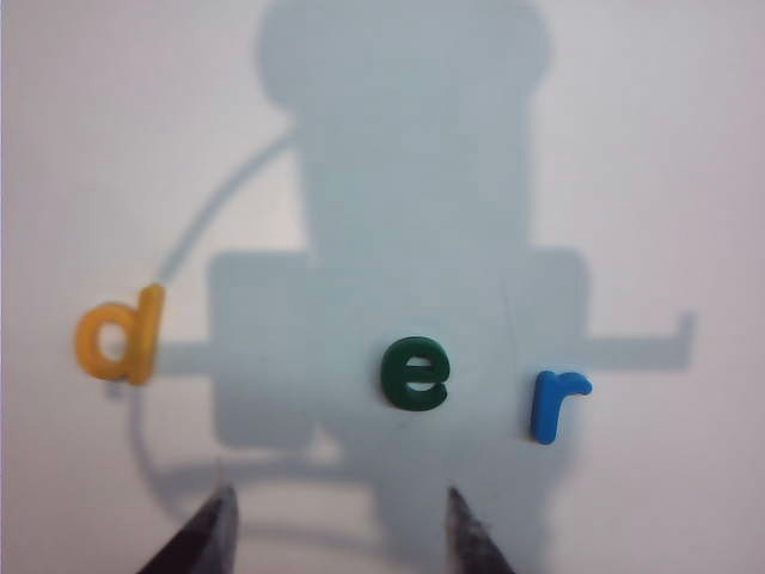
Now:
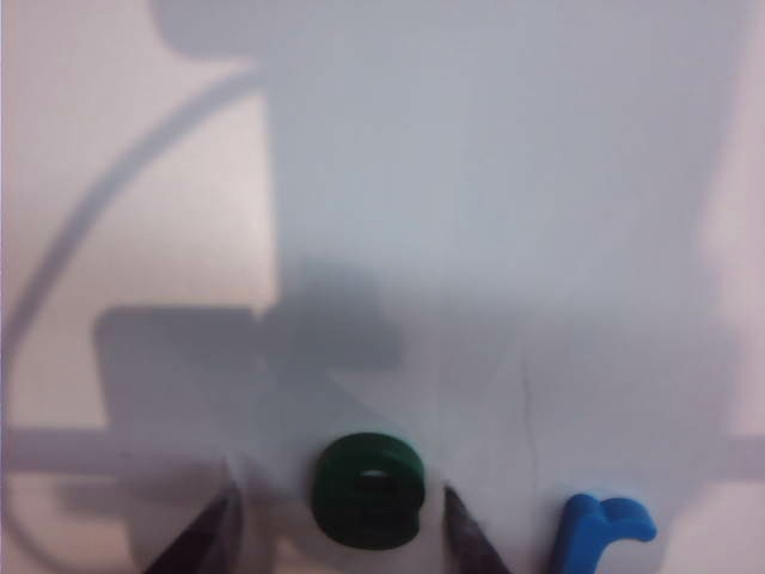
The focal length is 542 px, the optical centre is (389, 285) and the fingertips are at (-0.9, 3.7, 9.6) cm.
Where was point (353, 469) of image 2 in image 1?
[405, 356]
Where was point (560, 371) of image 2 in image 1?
[523, 287]
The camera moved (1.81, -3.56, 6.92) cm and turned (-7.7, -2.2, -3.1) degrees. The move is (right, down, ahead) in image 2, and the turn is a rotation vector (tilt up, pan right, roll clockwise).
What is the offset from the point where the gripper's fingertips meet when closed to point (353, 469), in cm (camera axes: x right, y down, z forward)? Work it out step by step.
Match in image 1: (405, 356)
Lens distortion: small
Corrected for the turn = (405, 356) rotated by (7.7, 2.2, 3.1) degrees = (424, 284)
Parallax in y = 284 − 469 = -185 px
Pixels from centre = 284 − 285 = -1 px
Depth = (focal length × move down − pixels from centre × move ahead) ÷ parallax = (542 × (-3.56) − (-1) × 6.92) ÷ (-185) = (-1929.52 − (-6.92)) ÷ (-185) = -1922.6 ÷ (-185) = 10.4 cm
Right of the camera = (x − centre x) × depth ÷ focal length = (353 − 389) × 10.4 ÷ 542 = -0.7 cm
Down from the camera = (y − centre y) × depth ÷ focal length = (469 − 285) × 10.4 ÷ 542 = 3.5 cm
Offset = (right, down, depth) − fingertips = (-0.7, 3.5, 10.4) − (-0.9, 3.7, 9.6) = (0.2, -0.2, 0.8) cm
Between the fingers? maybe
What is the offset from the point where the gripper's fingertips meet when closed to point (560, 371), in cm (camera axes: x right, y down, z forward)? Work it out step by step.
Match in image 1: (523, 287)
Lens distortion: small
Corrected for the turn = (523, 287) rotated by (7.7, 2.2, 3.1) degrees = (548, 221)
Parallax in y = 221 − 371 = -150 px
Pixels from centre = 221 − 285 = -64 px
Depth = (focal length × move down − pixels from centre × move ahead) ÷ parallax = (542 × (-3.56) − (-64) × 6.92) ÷ (-150) = (-1929.52 − (-442.88)) ÷ (-150) = -1486.64 ÷ (-150) = 9.9 cm
Right of the camera = (x − centre x) × depth ÷ focal length = (560 − 389) × 9.9 ÷ 542 = 3.1 cm
Down from the camera = (y − centre y) × depth ÷ focal length = (371 − 285) × 9.9 ÷ 542 = 1.6 cm
Offset = (right, down, depth) − fingertips = (3.1, 1.6, 9.9) − (-0.9, 3.7, 9.6) = (4.0, -2.1, 0.3) cm
Between the fingers? no
